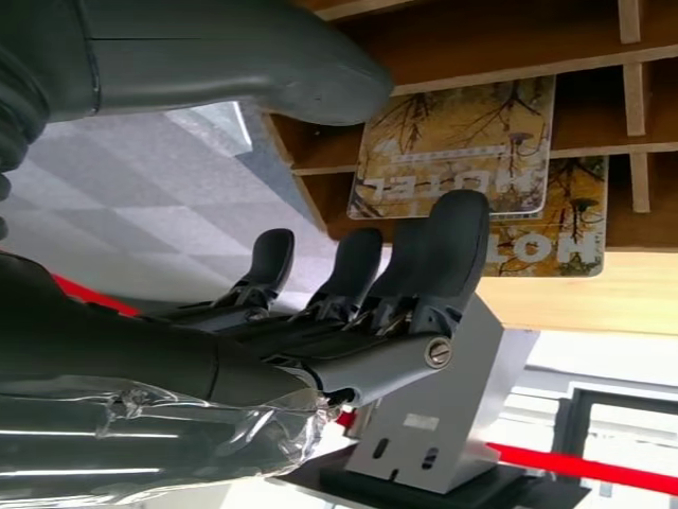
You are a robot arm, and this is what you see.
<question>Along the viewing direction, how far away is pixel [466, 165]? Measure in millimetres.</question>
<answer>around 134 mm</answer>
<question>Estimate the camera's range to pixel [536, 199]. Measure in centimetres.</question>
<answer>around 12.2 cm</answer>
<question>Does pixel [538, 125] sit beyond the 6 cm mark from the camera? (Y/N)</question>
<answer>Y</answer>
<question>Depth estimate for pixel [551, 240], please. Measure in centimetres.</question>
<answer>around 13.5 cm</answer>
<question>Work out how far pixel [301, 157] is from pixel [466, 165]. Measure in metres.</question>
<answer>around 0.061 m</answer>
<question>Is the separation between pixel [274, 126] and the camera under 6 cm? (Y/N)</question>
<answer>N</answer>
